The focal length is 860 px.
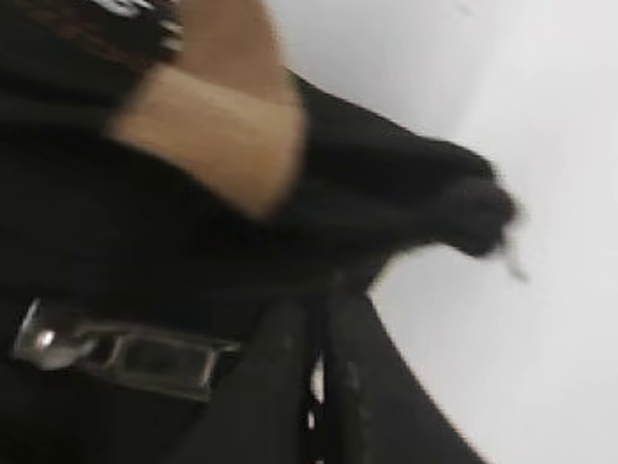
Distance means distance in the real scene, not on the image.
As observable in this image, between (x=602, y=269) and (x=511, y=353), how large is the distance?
45mm

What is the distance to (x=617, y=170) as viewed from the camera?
12.08 inches

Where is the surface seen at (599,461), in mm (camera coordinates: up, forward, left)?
(-83, 318, -105)

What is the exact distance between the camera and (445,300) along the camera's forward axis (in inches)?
12.11

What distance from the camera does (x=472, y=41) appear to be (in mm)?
298

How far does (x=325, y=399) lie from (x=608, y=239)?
232 mm

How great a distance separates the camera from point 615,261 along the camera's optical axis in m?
0.310

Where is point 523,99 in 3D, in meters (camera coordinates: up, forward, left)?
(0.047, 0.301, -0.075)

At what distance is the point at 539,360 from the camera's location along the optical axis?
312 millimetres

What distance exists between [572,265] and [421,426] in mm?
239

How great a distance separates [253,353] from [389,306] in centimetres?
20.8

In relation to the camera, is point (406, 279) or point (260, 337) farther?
point (406, 279)

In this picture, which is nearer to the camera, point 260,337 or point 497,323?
point 260,337

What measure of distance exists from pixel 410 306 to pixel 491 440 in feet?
0.188

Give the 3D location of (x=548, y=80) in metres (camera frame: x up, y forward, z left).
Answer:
(0.053, 0.301, -0.084)

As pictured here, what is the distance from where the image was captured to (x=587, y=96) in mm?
303

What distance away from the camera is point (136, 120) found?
13.7 cm

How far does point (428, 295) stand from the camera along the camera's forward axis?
0.307 meters

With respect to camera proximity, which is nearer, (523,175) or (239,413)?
(239,413)

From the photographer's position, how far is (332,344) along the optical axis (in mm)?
103
